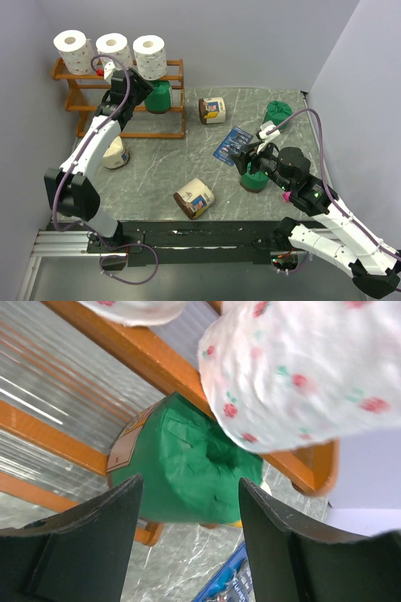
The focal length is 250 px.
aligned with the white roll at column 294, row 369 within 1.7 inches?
no
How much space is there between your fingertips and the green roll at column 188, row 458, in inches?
approximately 1.0 inches
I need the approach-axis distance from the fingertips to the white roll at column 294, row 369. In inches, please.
approximately 0.8 inches
